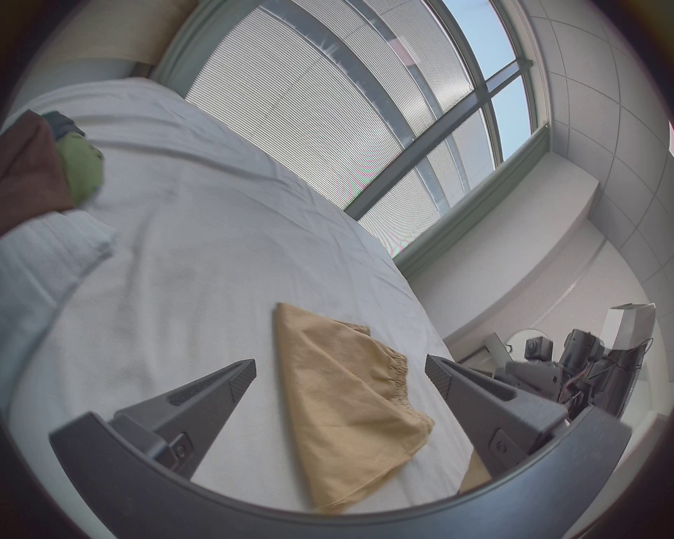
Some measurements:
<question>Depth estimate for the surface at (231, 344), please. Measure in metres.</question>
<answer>Approximately 0.176 metres.</answer>
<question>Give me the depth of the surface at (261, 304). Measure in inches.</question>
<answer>That's 9.6 inches.</answer>
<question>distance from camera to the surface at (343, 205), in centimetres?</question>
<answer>That's 138.4 centimetres.</answer>
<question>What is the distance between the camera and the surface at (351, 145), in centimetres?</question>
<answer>I'd estimate 105.6 centimetres.</answer>
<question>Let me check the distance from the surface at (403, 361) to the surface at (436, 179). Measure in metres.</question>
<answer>I'd say 1.557 metres.</answer>
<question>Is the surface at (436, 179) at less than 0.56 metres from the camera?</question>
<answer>No.</answer>
